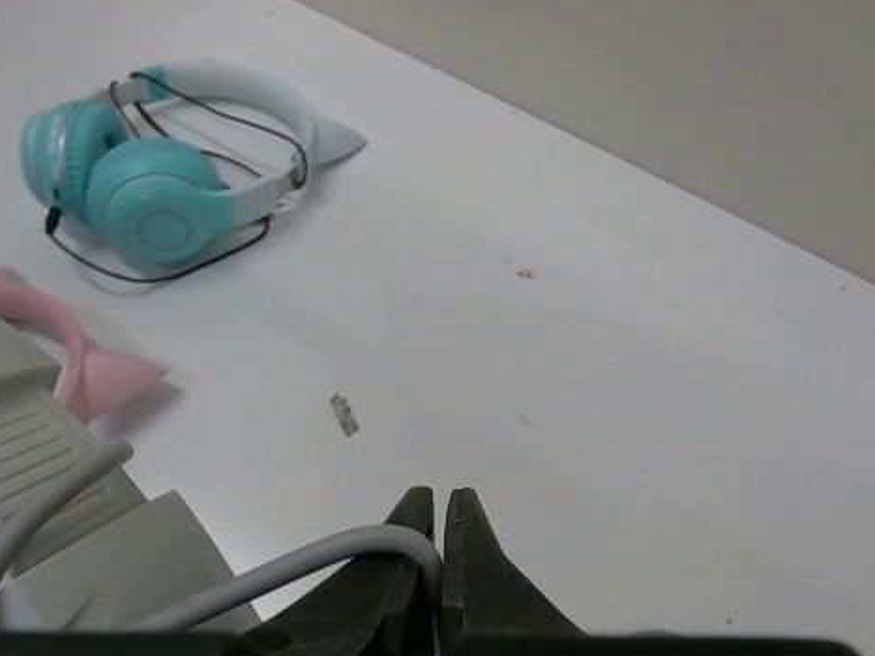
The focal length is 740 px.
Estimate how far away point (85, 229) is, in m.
0.516
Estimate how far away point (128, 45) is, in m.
0.639
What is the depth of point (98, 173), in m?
0.474
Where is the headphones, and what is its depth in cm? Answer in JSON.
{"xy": [152, 197], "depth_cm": 46.4}
